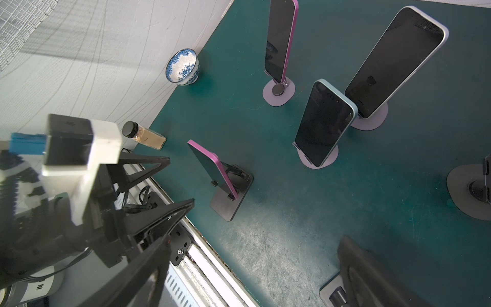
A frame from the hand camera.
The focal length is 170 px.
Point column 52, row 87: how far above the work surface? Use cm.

22.9 cm.

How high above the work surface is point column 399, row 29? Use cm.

16.3 cm.

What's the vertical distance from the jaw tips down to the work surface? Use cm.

29.3 cm.

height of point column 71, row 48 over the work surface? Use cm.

24.5 cm.

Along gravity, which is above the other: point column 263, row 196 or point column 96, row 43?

Point column 96, row 43.

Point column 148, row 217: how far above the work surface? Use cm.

23.3 cm.

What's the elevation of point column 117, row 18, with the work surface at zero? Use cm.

21.6 cm.

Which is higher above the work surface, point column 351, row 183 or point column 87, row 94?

Point column 87, row 94.

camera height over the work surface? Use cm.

39.4 cm.

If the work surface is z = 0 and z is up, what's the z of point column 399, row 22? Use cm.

16.8 cm.

